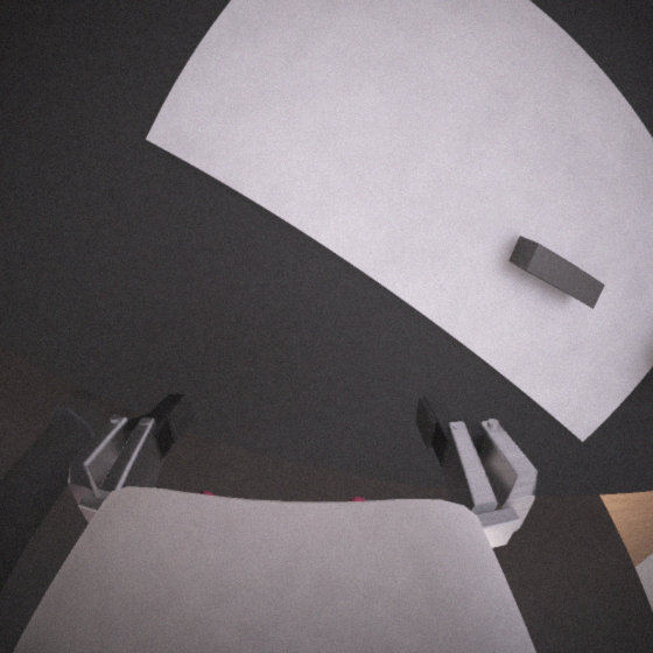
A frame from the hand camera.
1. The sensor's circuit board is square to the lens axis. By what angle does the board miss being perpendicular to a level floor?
65 degrees.
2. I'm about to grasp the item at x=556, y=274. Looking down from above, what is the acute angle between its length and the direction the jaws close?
18 degrees.
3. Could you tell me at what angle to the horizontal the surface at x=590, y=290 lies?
0 degrees.
